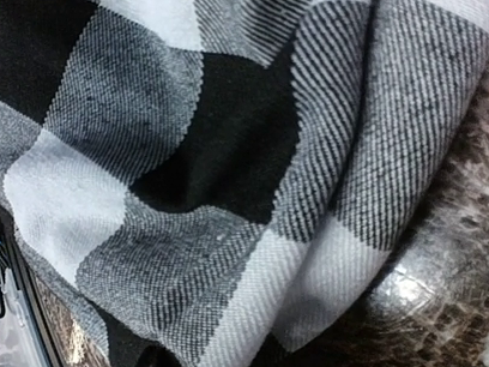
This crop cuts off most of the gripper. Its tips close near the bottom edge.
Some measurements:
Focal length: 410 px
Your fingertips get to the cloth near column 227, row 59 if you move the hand 0 centimeters to the right, 7 centimeters up and 1 centimeter forward.
